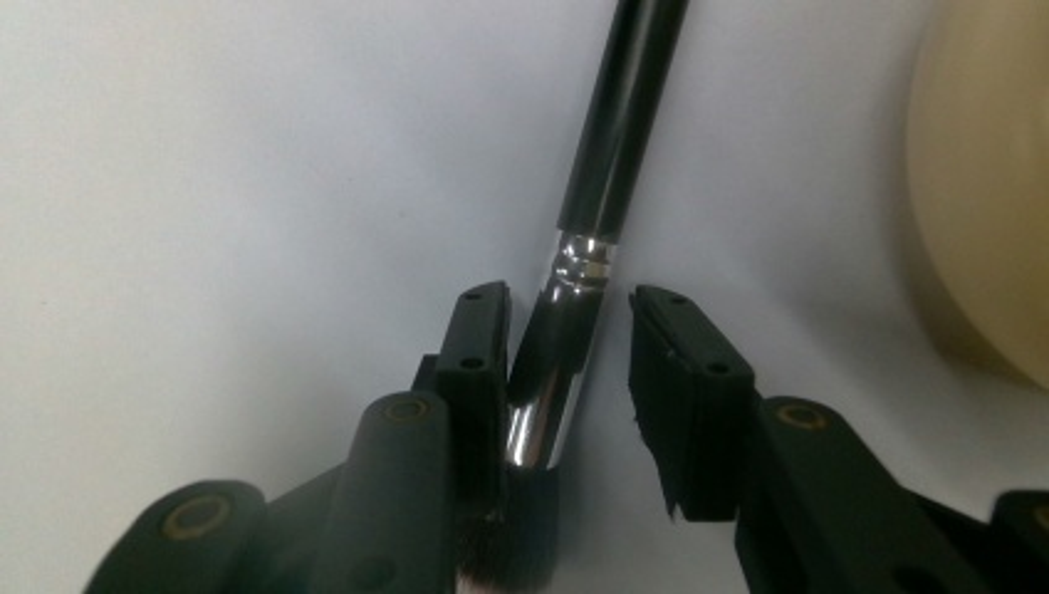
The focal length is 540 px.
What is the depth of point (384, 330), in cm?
12.0
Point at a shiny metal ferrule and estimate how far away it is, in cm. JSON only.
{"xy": [562, 360], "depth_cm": 8.8}
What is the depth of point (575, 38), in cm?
10.2
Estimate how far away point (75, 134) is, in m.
0.12
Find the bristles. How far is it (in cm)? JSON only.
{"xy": [513, 553], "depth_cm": 9.2}
